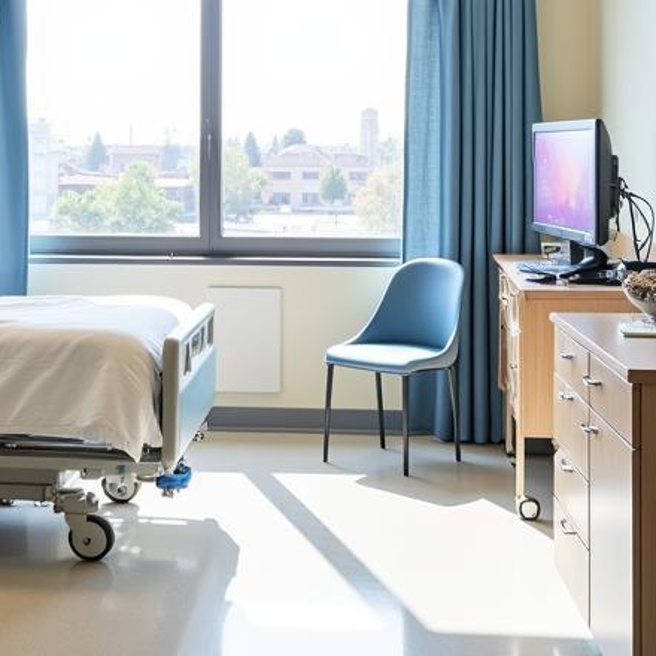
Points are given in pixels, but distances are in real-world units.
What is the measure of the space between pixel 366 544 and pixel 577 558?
107 cm

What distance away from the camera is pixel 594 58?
6.27m

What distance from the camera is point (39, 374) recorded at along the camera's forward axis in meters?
4.18

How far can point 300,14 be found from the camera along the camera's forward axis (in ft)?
21.1

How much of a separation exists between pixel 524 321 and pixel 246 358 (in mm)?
1897

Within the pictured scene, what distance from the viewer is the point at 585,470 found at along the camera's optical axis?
3622 millimetres

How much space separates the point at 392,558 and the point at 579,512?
0.97 metres

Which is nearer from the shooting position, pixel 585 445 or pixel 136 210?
pixel 585 445

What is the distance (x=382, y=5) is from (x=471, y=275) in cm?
135

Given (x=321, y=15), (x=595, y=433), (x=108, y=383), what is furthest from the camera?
(x=321, y=15)

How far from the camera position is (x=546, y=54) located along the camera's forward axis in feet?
20.6

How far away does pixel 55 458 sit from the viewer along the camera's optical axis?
14.1 ft

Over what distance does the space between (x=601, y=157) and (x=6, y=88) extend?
2.84m

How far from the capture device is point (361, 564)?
4445mm

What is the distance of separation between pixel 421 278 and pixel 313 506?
4.37 ft

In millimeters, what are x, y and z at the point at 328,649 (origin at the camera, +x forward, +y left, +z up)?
(3706, 4, -846)

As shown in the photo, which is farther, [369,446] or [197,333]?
[369,446]

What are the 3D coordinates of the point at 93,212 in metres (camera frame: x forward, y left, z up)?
(6.52, 1.13, 0.56)

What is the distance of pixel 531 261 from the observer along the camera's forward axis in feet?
18.7

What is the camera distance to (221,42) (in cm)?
644

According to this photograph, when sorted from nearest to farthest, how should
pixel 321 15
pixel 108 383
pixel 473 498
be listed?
pixel 108 383
pixel 473 498
pixel 321 15

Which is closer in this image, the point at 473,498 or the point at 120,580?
the point at 120,580

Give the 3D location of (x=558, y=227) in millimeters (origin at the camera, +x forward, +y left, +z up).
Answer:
(5345, -875, 390)
